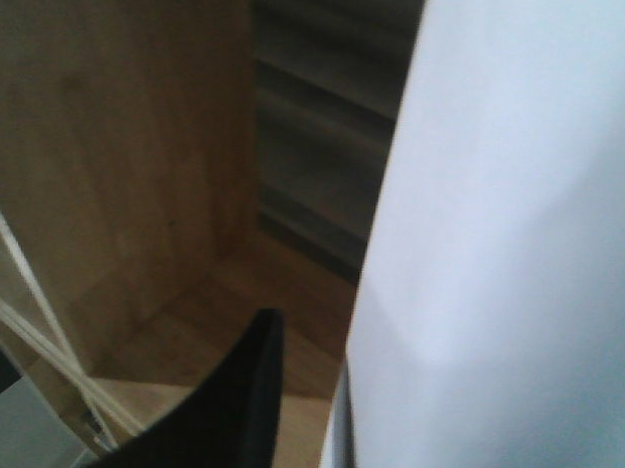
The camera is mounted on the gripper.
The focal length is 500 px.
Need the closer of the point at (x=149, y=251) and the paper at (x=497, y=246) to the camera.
The paper at (x=497, y=246).
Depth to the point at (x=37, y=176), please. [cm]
Close to 37.0 cm.
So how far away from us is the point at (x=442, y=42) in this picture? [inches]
Around 2.4 in.
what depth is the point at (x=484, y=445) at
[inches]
Looks like 2.7 in.
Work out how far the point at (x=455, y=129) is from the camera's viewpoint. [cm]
Looks like 6.0 cm.
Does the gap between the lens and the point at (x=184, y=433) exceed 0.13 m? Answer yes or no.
No.
